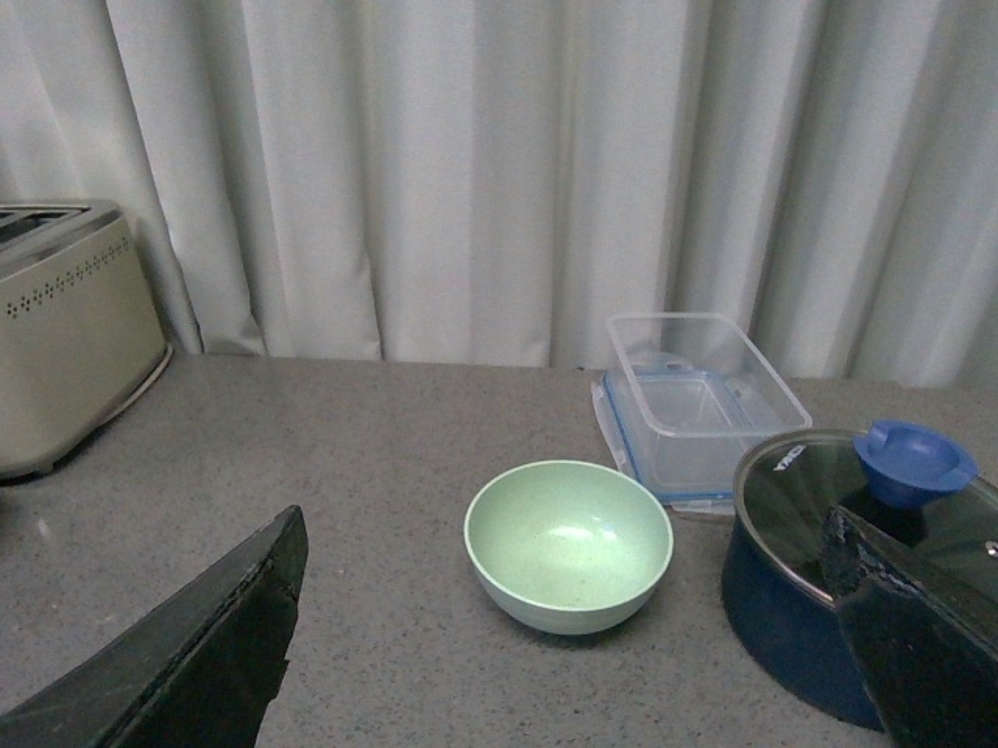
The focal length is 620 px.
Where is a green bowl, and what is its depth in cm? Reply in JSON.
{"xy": [566, 538], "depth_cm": 45.8}
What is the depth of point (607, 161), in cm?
59.1
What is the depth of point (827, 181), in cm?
60.1
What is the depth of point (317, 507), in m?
0.507
